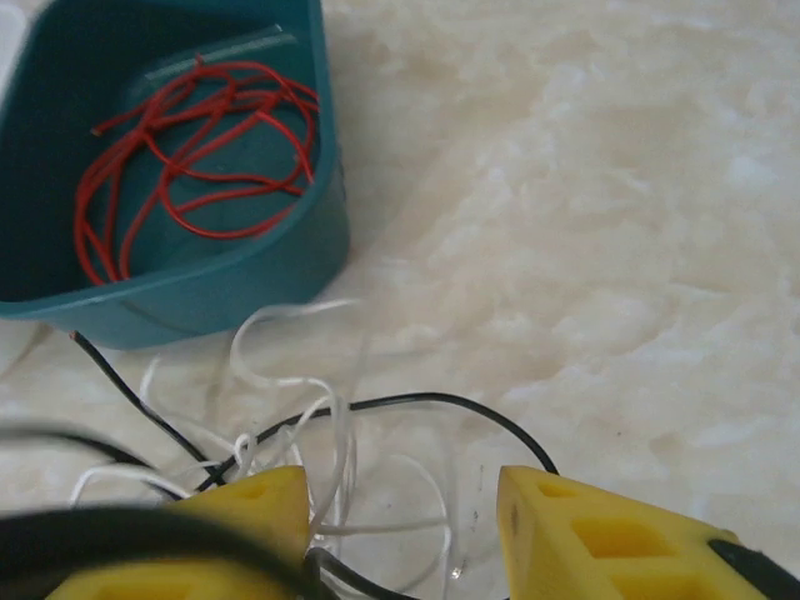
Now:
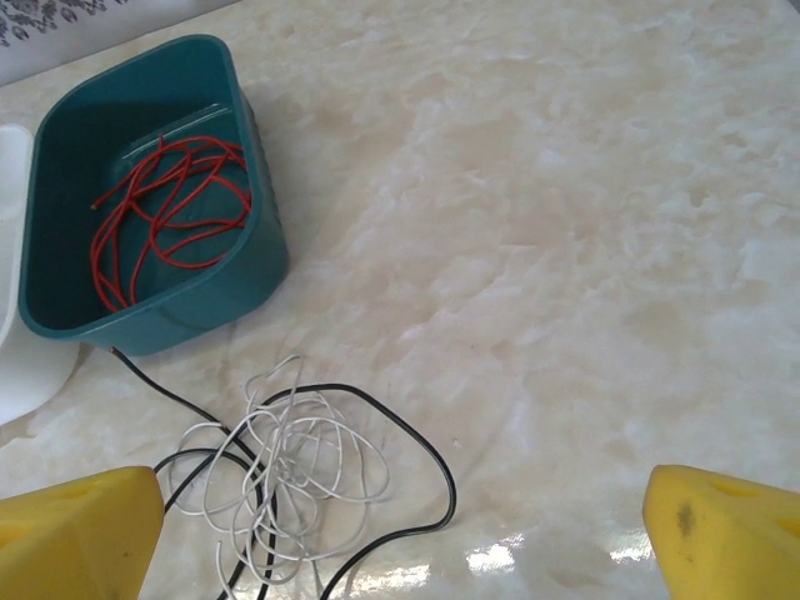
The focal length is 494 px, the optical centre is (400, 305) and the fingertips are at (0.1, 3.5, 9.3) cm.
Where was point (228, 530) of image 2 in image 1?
out of view
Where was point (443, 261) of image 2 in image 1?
[578, 292]
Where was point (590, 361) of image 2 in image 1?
out of view
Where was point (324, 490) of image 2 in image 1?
out of view
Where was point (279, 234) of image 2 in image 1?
[343, 211]
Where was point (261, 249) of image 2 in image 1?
[321, 228]
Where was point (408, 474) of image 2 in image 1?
out of view
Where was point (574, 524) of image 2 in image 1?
out of view
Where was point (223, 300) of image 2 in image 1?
[251, 294]
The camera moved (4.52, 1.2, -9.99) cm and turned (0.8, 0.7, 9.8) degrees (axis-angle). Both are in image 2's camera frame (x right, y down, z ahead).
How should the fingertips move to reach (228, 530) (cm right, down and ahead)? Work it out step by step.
Same point in image 1: out of view, so can't triangulate
Estimated depth ≈ 26.7 cm
Right of the camera ≈ -9.4 cm
Down from the camera ≈ 12.3 cm
From the fingertips = (right, down, depth) − fingertips = (-9.4, 12.3, 26.7) − (0.1, 3.5, 9.3) = (-9.5, 8.8, 17.4) cm
Would closing now pinch that exact spot? no
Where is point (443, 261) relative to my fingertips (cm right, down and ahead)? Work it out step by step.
Same point in image 1: (578, 292)
Lens distortion: small
Without the rotation = (578, 292) rotated by (-0.8, -0.7, -9.8) degrees = (567, 269)
Shift in x = 567 − 443 = 124 px
Pixels from centre = 567 − 400 = 167 px
Depth = (focal length × move right − pixels from centre × move ahead) ÷ shift = (494 × 4.52 − 167 × (-9.99)) ÷ 124 = (2232.88 − (-1668.33)) ÷ 124 = 3901.21 ÷ 124 = 31.5 cm
Right of the camera = (x − centre x) × depth ÷ focal length = (443 − 400) × 31.5 ÷ 494 = 2.7 cm
Down from the camera = (y − centre y) × depth ÷ focal length = (261 − 305) × 31.5 ÷ 494 = -2.8 cm
From the fingertips = (right, down, depth) − fingertips = (2.7, -2.8, 31.5) − (0.1, 3.5, 9.3) = (2.6, -6.3, 22.2) cm
Would closing now pinch that exact spot? no
